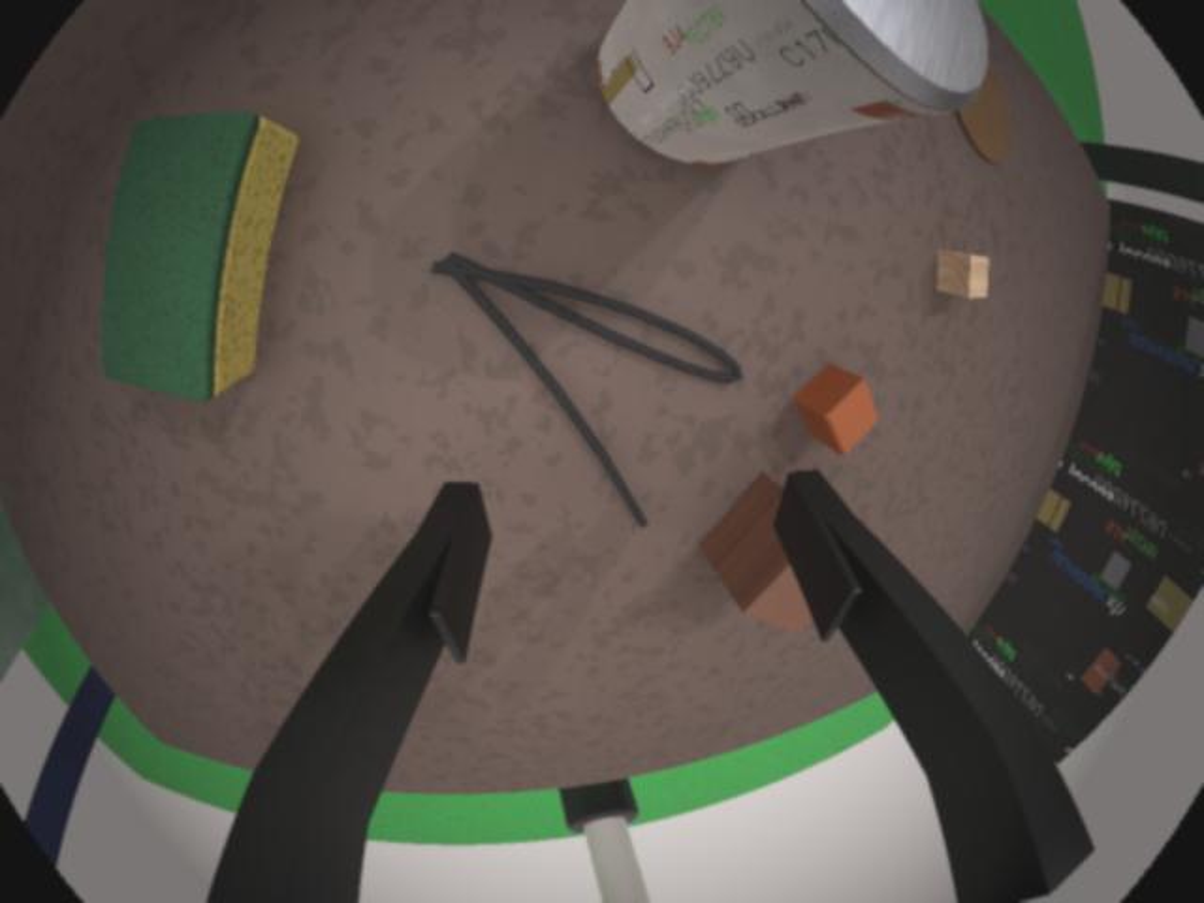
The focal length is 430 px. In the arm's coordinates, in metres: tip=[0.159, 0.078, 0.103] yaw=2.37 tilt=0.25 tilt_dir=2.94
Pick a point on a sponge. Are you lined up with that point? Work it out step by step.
Sponge: pixel (198, 254)
Where the gripper would land: (588, 420)
Offset right in the picture ≈ -0.127 m
Offset up in the picture ≈ 0.087 m
Picture right, in the arm's axes = (cos(yaw), sin(yaw)) = (cos(2.37), sin(2.37)) = (-0.717, 0.697)
Picture up, in the arm's axes = (-sin(yaw), cos(yaw)) = (-0.697, -0.717)
Move = offset right * picture right + offset up * picture up = -0.127 * (-0.717, 0.697) + 0.087 * (-0.697, -0.717) = (0.030, -0.151) m
Goal = tip + move = (0.159, 0.078) + (0.030, -0.151) = (0.189, -0.073) m
Distance to move = sqrt(0.030^2 + (-0.151)^2) = 0.154 m
Lined up (within 0.02 m)? 0.154 >= 0.02, so no
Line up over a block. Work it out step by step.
Block: pixel (757, 559)
Where the gripper would land: (588, 420)
Offset right in the picture ≈ 0.069 m
Offset up in the picture ≈ -0.062 m
Picture right, in the arm's axes = (cos(yaw), sin(yaw)) = (cos(2.37), sin(2.37)) = (-0.717, 0.697)
Picture up, in the arm's axes = (-sin(yaw), cos(yaw)) = (-0.697, -0.717)
Move = offset right * picture right + offset up * picture up = 0.069 * (-0.717, 0.697) + (-0.062) * (-0.697, -0.717) = (-0.006, 0.093) m
Goal = tip + move = (0.159, 0.078) + (-0.006, 0.093) = (0.153, 0.171) m
Distance to move = sqrt((-0.006)^2 + 0.093^2) = 0.093 m
Lined up already (within 0.02 m)? 0.093 >= 0.02, so no
